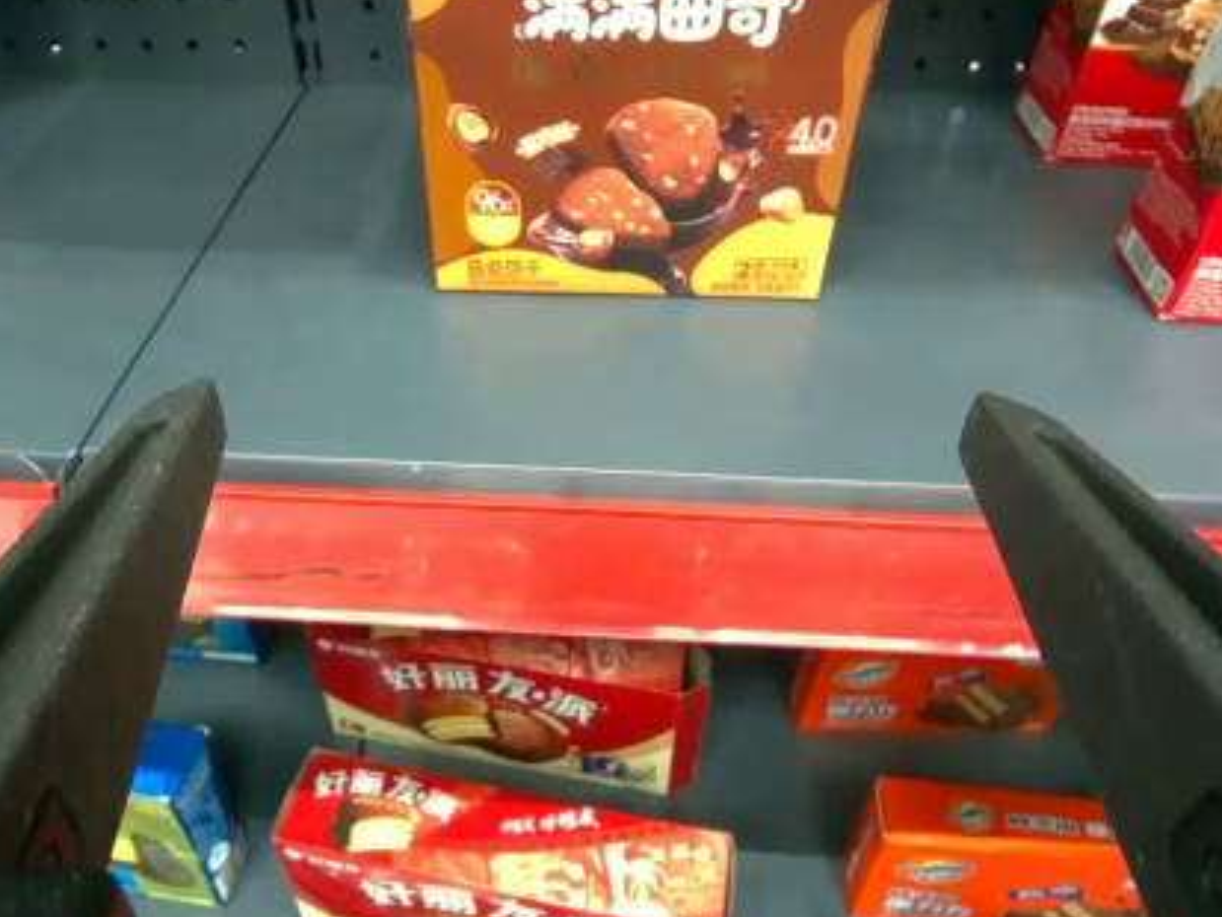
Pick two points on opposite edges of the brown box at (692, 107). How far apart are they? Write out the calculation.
True size ≈ 13.6 cm
Edges: (418, 107), (862, 107)
Size in pixels = 862 − 418 = 444 px
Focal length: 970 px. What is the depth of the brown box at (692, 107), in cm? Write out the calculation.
Distance from the camera = focal length × true size / size in pixels = 970 × 13.6 / 444 = 29.7 cm
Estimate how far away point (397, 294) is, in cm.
35.3
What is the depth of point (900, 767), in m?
0.67
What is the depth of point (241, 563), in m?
0.29
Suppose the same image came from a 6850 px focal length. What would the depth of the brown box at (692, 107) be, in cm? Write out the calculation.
Distance from the camera = focal length × true size / size in pixels = 6850 × 13.6 / 444 = 209.8 cm
